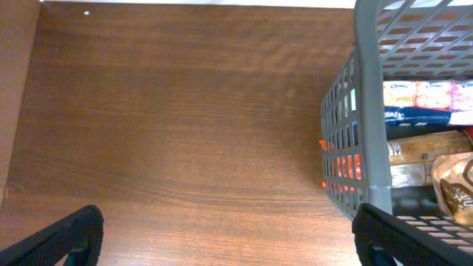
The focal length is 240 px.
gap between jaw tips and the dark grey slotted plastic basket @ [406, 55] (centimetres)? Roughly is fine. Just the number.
37
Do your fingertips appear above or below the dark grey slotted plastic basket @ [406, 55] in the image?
below
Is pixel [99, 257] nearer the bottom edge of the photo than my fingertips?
yes
